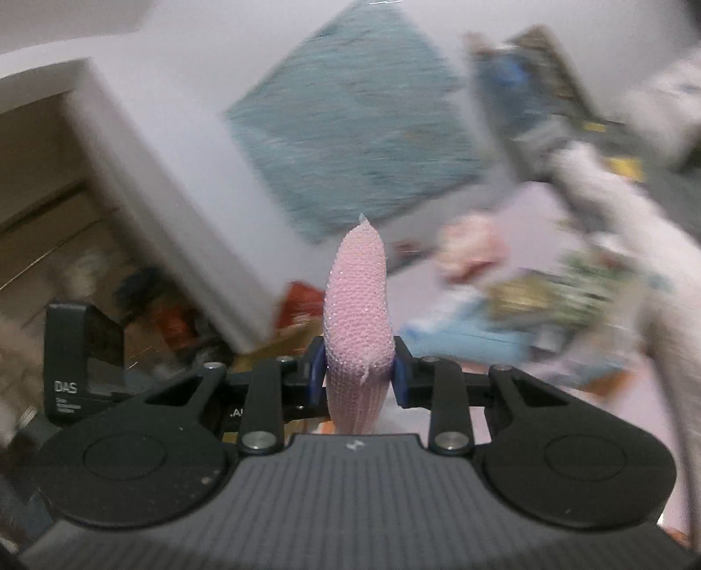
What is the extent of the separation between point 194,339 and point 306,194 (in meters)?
1.436

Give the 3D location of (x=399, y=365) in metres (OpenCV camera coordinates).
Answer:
(0.015, 0.031, 0.107)

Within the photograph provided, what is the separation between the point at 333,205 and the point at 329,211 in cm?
5.7

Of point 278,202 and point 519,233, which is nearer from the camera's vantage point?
point 519,233

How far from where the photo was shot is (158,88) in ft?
6.101

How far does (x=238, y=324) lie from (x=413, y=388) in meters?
2.120

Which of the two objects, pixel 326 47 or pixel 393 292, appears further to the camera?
pixel 326 47

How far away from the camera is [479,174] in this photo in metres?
1.736

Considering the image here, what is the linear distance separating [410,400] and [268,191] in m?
2.407

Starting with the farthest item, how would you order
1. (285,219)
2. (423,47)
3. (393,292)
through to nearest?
(285,219) > (423,47) > (393,292)

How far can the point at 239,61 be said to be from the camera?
1852 millimetres

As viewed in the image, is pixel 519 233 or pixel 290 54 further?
pixel 290 54

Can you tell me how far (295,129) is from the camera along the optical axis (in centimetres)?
203.1

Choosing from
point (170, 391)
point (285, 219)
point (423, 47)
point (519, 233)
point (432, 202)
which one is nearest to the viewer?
point (170, 391)

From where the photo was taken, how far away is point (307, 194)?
223.2cm

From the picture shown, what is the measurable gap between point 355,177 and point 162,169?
1.238 m

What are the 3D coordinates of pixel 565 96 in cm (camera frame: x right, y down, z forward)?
(104.8, -86.9, 120.1)

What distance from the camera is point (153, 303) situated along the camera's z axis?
8.415 ft

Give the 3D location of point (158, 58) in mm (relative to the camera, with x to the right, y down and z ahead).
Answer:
(-1502, -1643, 1787)

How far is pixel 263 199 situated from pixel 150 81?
1.350 meters

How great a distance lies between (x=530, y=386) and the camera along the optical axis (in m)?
0.075

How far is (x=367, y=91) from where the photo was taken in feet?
5.751

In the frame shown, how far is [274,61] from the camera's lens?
5.890 feet
